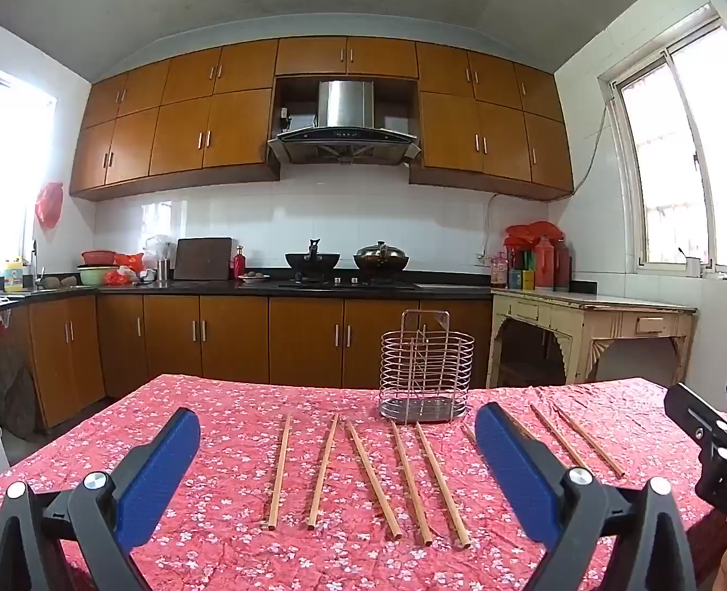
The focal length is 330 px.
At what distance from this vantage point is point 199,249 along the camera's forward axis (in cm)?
206.3

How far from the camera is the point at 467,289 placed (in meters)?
1.894

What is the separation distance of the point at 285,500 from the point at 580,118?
2.543 meters

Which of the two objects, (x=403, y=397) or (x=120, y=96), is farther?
(x=120, y=96)

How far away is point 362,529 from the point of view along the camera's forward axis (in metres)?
0.249

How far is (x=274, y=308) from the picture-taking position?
1618 mm

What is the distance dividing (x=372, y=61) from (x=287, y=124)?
29.49 inches

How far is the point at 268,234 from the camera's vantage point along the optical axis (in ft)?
7.066

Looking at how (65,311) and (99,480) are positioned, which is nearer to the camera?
(99,480)

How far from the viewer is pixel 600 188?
1623 mm

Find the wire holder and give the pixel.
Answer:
[426,375]

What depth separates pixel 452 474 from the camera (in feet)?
1.129

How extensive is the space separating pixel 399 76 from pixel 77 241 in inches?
103.40

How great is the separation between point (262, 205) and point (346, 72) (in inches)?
41.73

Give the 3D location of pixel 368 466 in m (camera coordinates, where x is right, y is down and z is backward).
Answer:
(0.008, 0.200, -0.355)

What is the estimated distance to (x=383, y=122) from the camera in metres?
2.159

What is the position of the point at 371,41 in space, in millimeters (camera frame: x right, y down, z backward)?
(92, -1700, -1744)

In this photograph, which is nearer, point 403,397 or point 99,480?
point 99,480
